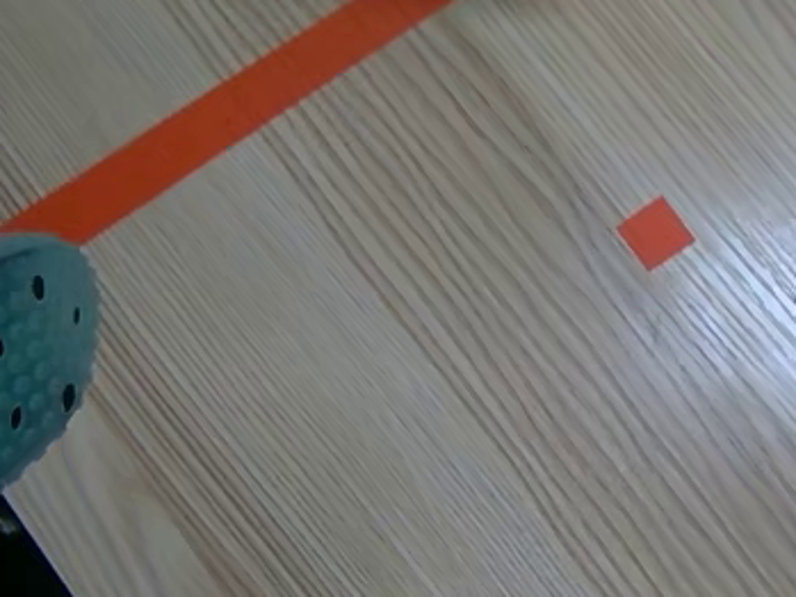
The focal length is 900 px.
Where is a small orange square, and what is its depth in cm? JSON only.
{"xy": [658, 233], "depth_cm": 30.5}
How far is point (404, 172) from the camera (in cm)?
29.9
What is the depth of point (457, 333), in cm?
29.0
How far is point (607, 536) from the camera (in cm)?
28.3
